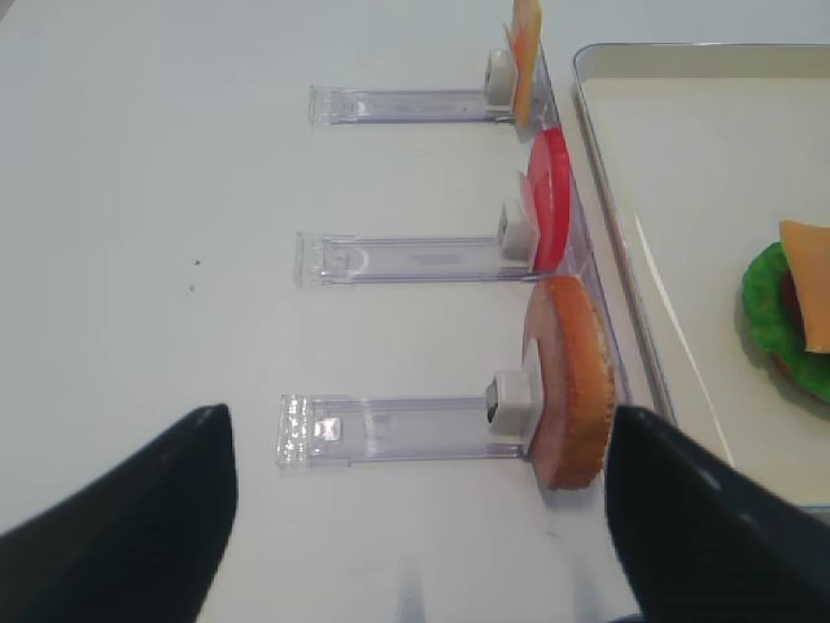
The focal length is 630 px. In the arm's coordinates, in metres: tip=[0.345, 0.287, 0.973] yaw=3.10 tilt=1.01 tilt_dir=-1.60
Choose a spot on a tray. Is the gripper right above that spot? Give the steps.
Tray: pixel (707, 135)
Going straight down, the gripper lands at: (425, 617)
Gap right in the image: about 0.213 m
Gap up in the image: about 0.316 m
Image right, in the arm's axes = (cos(yaw), sin(yaw)) = (cos(3.10), sin(3.10)) = (-0.999, 0.042)
Image up, in the arm's axes = (-sin(yaw), cos(yaw)) = (-0.042, -0.999)
Move = gap right * image right + gap up * image up = 0.213 * (-0.999, 0.042) + 0.316 * (-0.042, -0.999) = (-0.226, -0.307) m
Goal = tip + move = (0.345, 0.287) + (-0.226, -0.307) = (0.119, -0.020) m
Length of the move = sqrt((-0.226)^2 + (-0.307)^2) = 0.381 m
Lined up (within 0.02 m)? 0.381 >= 0.02, so no
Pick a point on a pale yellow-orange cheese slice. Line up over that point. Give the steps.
Pale yellow-orange cheese slice: pixel (806, 243)
Going straight down, the gripper lands at: (425, 617)
Gap right in the image: about 0.210 m
Gap up in the image: about 0.173 m
Image right, in the arm's axes = (cos(yaw), sin(yaw)) = (cos(3.10), sin(3.10)) = (-0.999, 0.042)
Image up, in the arm's axes = (-sin(yaw), cos(yaw)) = (-0.042, -0.999)
Move = gap right * image right + gap up * image up = 0.210 * (-0.999, 0.042) + 0.173 * (-0.042, -0.999) = (-0.217, -0.164) m
Goal = tip + move = (0.345, 0.287) + (-0.217, -0.164) = (0.128, 0.123) m
Length of the move = sqrt((-0.217)^2 + (-0.164)^2) = 0.272 m
Lined up to begin with (within 0.02 m)? 0.272 >= 0.02, so no
